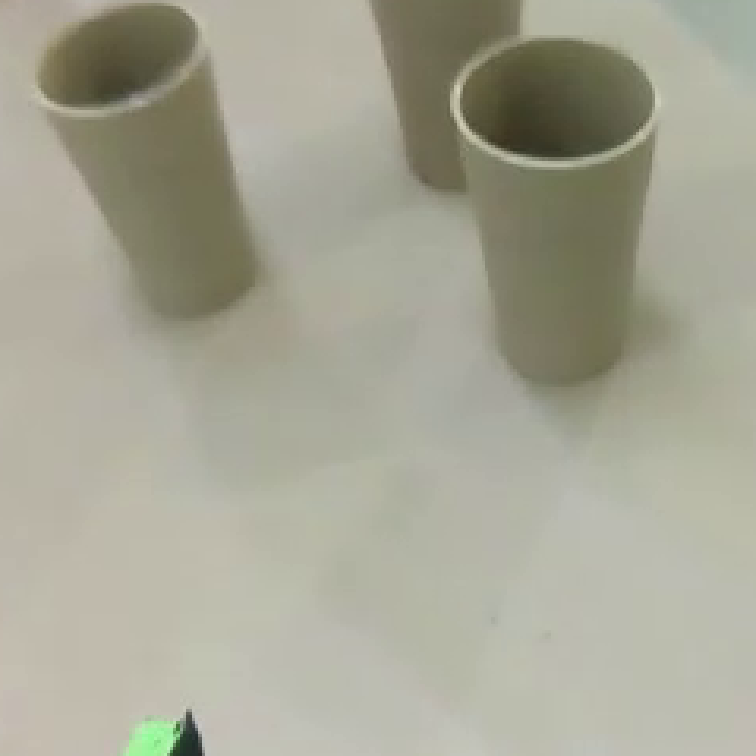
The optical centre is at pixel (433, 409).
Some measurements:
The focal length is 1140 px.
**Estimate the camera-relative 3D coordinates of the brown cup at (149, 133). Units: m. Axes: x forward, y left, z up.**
(0.497, 0.129, 0.134)

